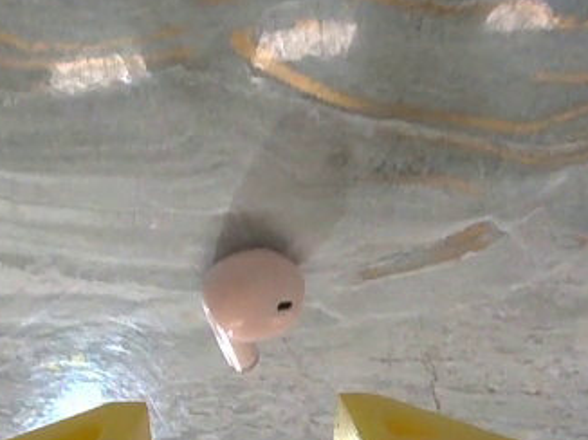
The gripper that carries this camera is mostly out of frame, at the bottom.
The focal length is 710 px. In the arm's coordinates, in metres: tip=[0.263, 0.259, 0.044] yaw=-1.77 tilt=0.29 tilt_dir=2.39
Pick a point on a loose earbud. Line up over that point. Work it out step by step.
Loose earbud: at (253, 294)
Where the gripper would land: (265, 279)
Error right in the picture ~ -0.002 m
Error up in the picture ~ -0.001 m
Picture right, in the arm's axes = (cos(yaw), sin(yaw)) = (cos(-1.77), sin(-1.77)) = (-0.198, -0.980)
Picture up, in the arm's axes = (-sin(yaw), cos(yaw)) = (0.980, -0.198)
Move = error right * picture right + error up * picture up = -0.002 * (-0.198, -0.980) + (-0.001) * (0.980, -0.198) = (-0.001, 0.002) m
Goal = tip + move = (0.263, 0.259) + (-0.001, 0.002) = (0.262, 0.261) m
Distance to move = sqrt((-0.001)**2 + 0.002**2) = 0.002 m
Already lined up (within 0.02 m)? 0.002 < 0.02, so yes
